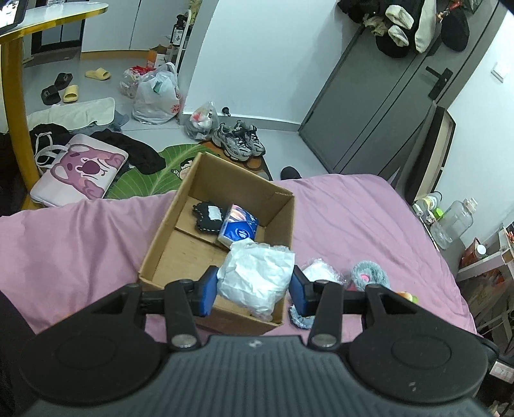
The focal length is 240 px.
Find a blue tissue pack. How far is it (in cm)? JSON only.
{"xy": [240, 225], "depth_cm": 35.0}
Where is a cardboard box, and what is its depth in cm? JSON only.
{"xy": [181, 252], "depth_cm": 31.9}
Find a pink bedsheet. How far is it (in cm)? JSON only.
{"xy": [65, 257], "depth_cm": 24.1}
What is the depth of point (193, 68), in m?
1.029
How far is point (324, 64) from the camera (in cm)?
127.3
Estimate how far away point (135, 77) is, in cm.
113.6
